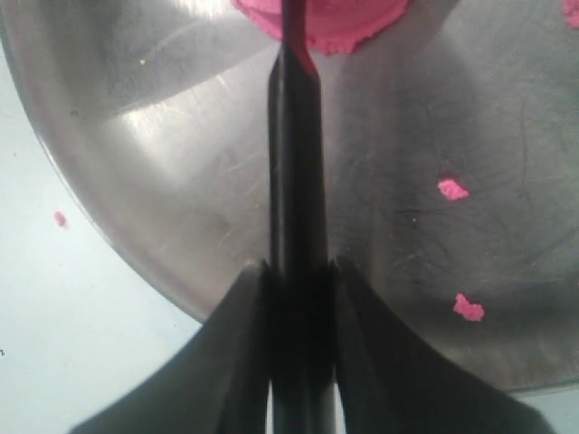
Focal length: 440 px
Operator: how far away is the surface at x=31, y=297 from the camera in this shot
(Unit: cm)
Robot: 19.8 centimetres
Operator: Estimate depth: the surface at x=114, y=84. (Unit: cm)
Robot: 15.7 centimetres
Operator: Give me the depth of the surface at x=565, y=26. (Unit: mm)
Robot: 116 millimetres
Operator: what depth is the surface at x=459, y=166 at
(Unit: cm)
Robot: 13.0 centimetres
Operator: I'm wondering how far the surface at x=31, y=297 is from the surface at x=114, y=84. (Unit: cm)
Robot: 10.6 centimetres
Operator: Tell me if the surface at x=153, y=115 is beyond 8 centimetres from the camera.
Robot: yes
